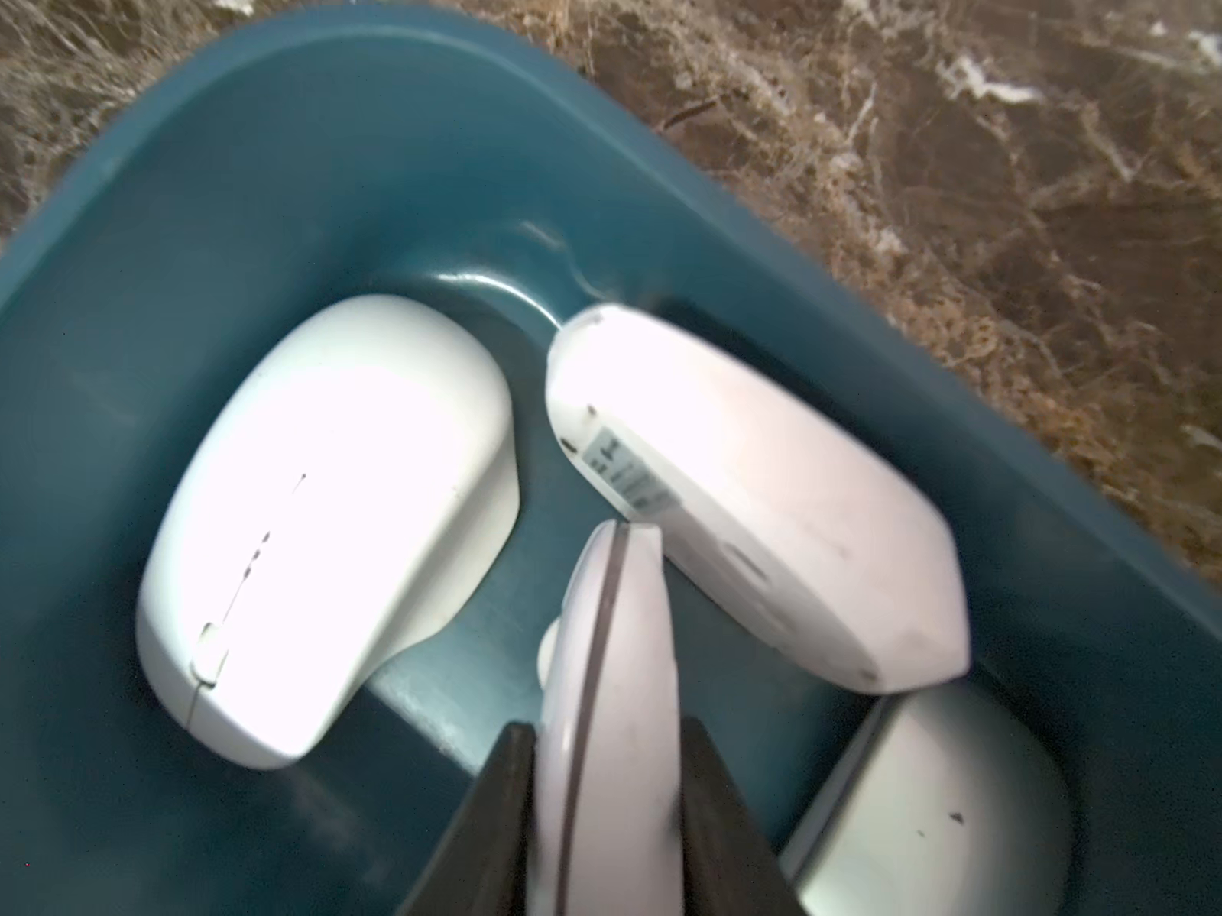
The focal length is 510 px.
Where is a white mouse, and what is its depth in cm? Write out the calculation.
Pixel: (342, 509)
Opposite edges: (178, 722), (472, 337)
Size in pixels = sqrt((472 - 178)^2 + (722 - 337)^2) = 484 px
Real size: about 10.5 cm
Depth = focal length * real size / size in pixels = 510 * 10.5 / 484 = 11.1 cm
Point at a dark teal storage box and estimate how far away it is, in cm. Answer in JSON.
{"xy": [363, 150], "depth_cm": 10.0}
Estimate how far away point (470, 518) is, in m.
0.119
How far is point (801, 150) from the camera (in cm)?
15.0
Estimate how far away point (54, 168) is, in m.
0.144
